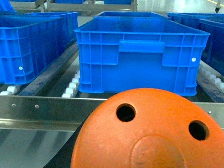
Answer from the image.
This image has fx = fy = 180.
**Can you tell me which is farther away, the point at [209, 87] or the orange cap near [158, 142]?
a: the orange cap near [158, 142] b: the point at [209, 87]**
b

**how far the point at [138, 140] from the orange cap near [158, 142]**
0.007 metres

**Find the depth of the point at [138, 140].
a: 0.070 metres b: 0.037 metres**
a

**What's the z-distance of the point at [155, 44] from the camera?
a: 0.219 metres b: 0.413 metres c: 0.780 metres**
b

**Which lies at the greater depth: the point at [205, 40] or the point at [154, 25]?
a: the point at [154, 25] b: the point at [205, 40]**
a

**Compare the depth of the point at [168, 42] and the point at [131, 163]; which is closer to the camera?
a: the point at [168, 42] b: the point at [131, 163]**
b

